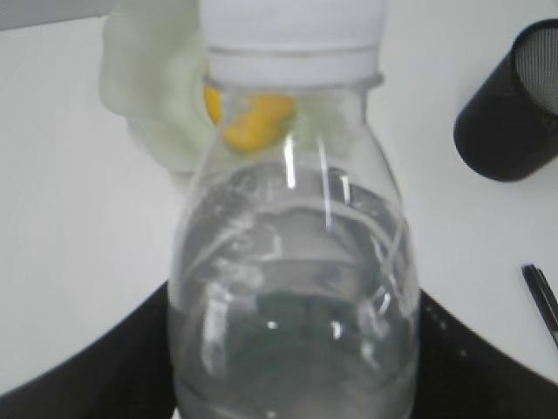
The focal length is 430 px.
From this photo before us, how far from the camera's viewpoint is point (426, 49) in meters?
0.410

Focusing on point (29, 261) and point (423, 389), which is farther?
point (29, 261)

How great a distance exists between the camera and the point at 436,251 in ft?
1.126

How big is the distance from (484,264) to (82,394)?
33.5 centimetres

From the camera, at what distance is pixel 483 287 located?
0.334 m

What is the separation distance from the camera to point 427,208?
35.6cm

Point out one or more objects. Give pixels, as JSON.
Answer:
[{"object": "bottle", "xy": [292, 263]}]

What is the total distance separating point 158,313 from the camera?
0.095m

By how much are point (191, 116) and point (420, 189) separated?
0.206 m

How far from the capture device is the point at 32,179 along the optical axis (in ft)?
1.174

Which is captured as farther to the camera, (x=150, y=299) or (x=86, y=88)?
(x=86, y=88)

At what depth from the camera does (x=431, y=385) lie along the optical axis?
89mm

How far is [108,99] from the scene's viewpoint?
324 mm

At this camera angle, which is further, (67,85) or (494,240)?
(67,85)

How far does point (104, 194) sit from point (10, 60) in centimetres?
16.5

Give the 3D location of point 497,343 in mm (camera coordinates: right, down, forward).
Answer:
(161, 110, 320)

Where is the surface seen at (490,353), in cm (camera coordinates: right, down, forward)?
(4.0, 3.0, 8.1)

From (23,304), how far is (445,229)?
332 mm
